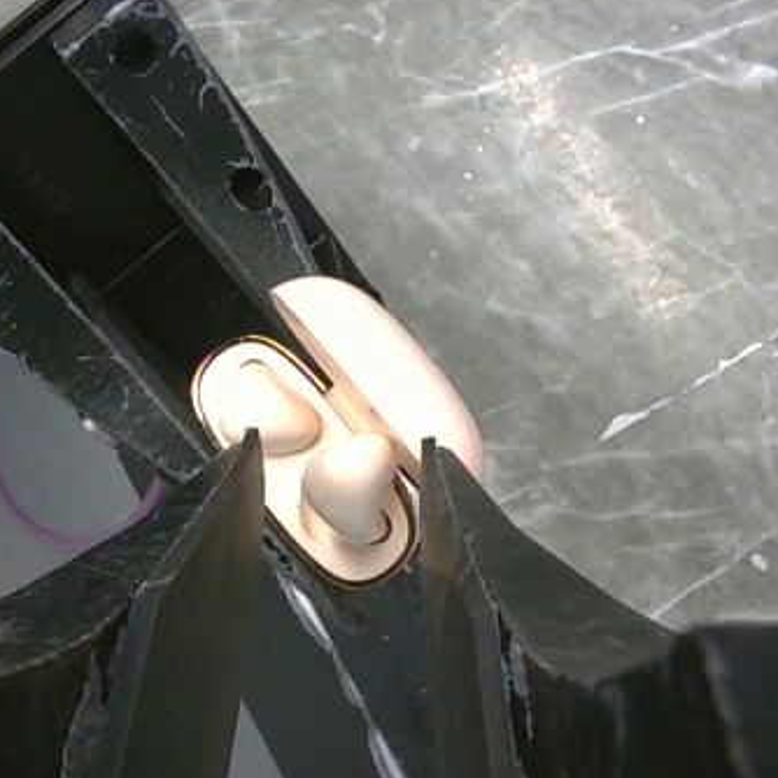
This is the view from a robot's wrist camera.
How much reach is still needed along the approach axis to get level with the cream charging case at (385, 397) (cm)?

1.4 cm.

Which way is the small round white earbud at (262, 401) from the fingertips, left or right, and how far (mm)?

Left 14 mm.

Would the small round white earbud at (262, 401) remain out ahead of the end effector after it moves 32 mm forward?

No.

